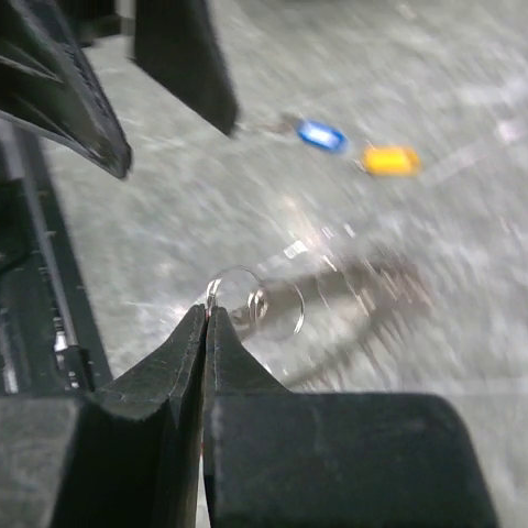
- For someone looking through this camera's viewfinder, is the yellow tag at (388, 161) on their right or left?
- Right
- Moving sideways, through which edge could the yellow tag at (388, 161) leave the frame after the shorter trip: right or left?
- Right
